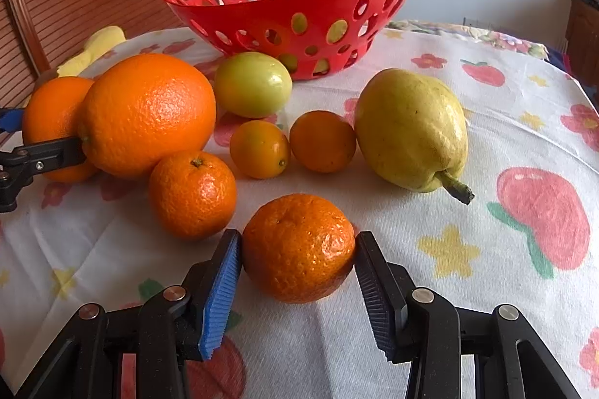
(1) The gripper is over the yellow pear and must go to the green-yellow round fruit at column 253, row 84. Which way across the image should it move, left or right?
A) left B) right
Solution: A) left
(2) To close the gap between the green-yellow round fruit at column 253, row 84 and the yellow pear by moving only the yellow pear, which way should the arm slide it in the image, left or right?
A) left B) right
Solution: A) left
(3) Cropping away the lower part of the picture bit by bit, which of the mandarin at column 298, row 249 or the yellow pear is the last to remain?
A) the mandarin B) the yellow pear
Solution: B) the yellow pear
(4) Suppose the image is a map with north at the bottom. Is the mandarin at column 298, row 249 north of the green-yellow round fruit at column 253, row 84?
A) no B) yes
Solution: B) yes
